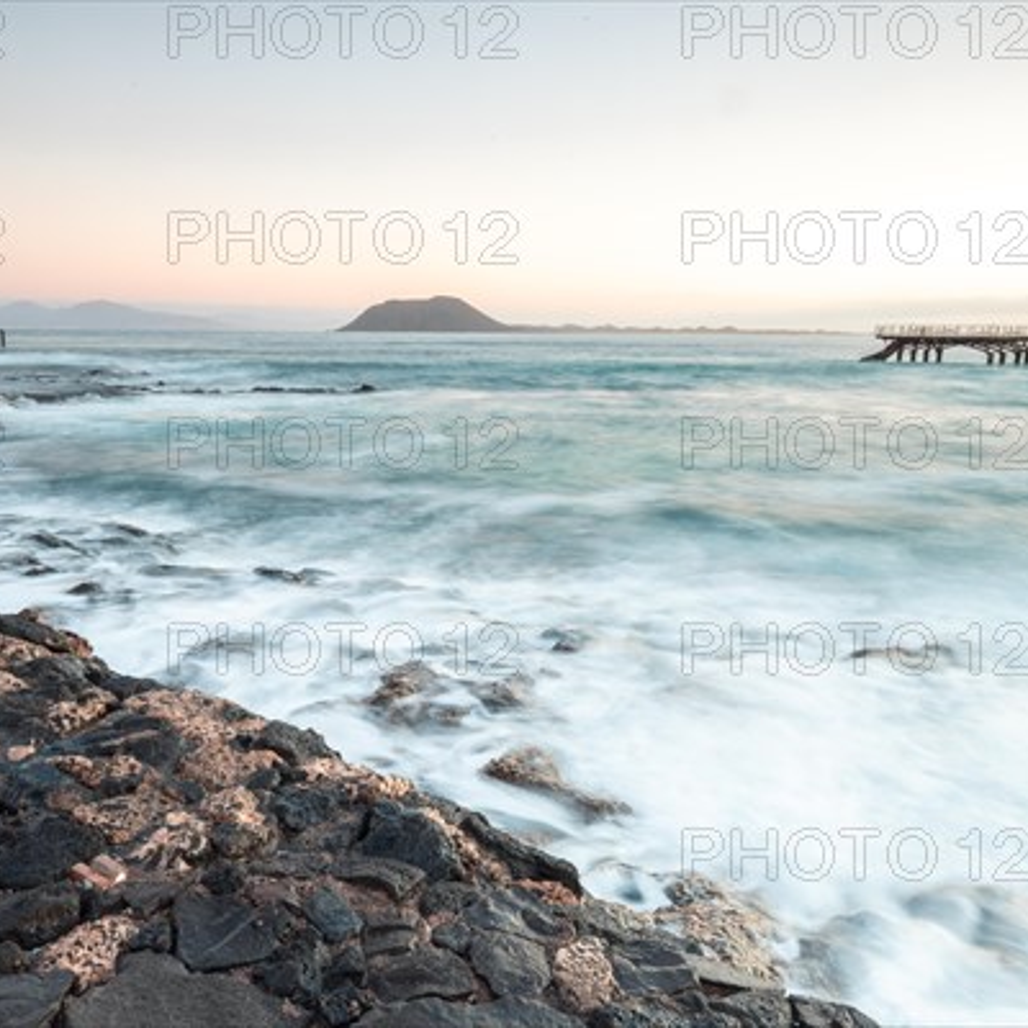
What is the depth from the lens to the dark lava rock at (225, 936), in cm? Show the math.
Opposite edges: (173, 937), (276, 938)
Actual size across the line of sight: about 30.5 cm
Apparent size = sqrt((276 - 173)^2 + (938 - 937)^2) = 103 px
Focal length: about 940 px
Depth = focal length * actual size / apparent size = 940 * 30.5 / 103 = 278.3 cm
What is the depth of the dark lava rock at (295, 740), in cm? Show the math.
Opposite edges: (254, 732), (336, 756)
Actual size across the line of sight: about 38.2 cm
Apparent size = sqrt((336 - 254)^2 + (756 - 732)^2) = 85 px
Depth = focal length * actual size / apparent size = 940 * 38.2 / 85 = 422.4 cm
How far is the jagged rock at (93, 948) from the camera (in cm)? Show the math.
Opposite edges: (41, 971), (132, 918)
Actual size across the line of sight: about 29.9 cm
Apparent size = sqrt((132 - 41)^2 + (971 - 918)^2) = 105 px
Depth = focal length * actual size / apparent size = 940 * 29.9 / 105 = 267.7 cm
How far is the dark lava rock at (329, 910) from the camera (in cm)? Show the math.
Opposite edges: (310, 887), (353, 938)
Actual size across the line of sight: about 20.6 cm
Apparent size = sqrt((353 - 310)^2 + (938 - 887)^2) = 67 px
Depth = focal length * actual size / apparent size = 940 * 20.6 / 67 = 289.0 cm
